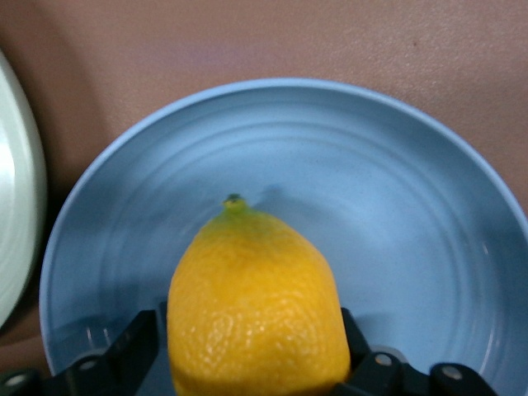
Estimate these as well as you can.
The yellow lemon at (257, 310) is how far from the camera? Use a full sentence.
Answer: Judging by eye, the yellow lemon at (257, 310) is 8.6 cm from the camera.
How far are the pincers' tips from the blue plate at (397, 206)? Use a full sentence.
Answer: The distance from the fingertips to the blue plate at (397, 206) is 9.3 cm.
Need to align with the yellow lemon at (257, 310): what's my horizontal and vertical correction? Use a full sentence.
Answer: Pointing the fingers straight at the yellow lemon at (257, 310) calls for a shift of 0.8 cm to the right and 3.9 cm up.
